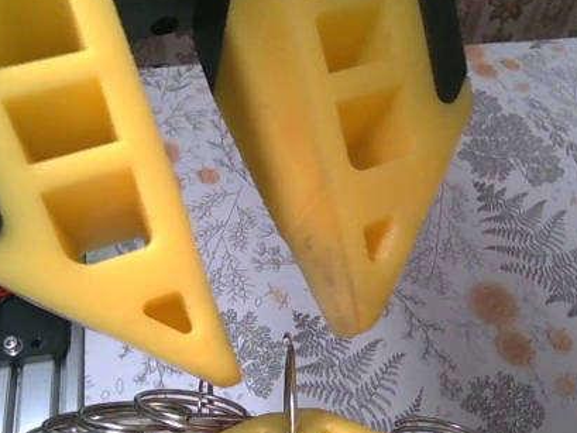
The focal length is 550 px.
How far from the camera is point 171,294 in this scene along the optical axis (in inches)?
2.75

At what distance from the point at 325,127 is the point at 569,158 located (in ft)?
1.868

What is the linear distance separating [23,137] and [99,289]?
22 millimetres

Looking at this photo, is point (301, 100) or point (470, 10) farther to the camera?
point (470, 10)

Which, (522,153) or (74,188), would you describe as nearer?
(74,188)

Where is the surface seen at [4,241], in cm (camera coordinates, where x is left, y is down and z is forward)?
(3.3, 0.3, 6.3)

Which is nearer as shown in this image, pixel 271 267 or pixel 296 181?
pixel 296 181

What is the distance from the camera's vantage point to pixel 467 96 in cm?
8.4

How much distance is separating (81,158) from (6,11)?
0.065 feet

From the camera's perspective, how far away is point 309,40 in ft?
0.245

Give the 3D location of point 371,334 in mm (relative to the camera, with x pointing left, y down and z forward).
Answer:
(-64, 91, 423)

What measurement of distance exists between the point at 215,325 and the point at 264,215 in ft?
1.387

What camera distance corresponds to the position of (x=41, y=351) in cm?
39.0

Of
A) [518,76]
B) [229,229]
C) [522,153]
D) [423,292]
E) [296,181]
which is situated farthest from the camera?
[518,76]

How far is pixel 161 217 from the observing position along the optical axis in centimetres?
6.8

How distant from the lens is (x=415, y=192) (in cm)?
8.1

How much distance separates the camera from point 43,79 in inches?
2.48

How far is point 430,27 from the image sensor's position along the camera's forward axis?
0.263 feet

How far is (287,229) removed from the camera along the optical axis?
0.098 m

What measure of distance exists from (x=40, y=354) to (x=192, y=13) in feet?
1.113

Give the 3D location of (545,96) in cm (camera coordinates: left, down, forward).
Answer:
(-29.5, -13.7, 63.3)

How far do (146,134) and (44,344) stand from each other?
378mm

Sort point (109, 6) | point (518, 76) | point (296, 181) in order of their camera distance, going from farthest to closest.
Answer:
point (518, 76) → point (296, 181) → point (109, 6)
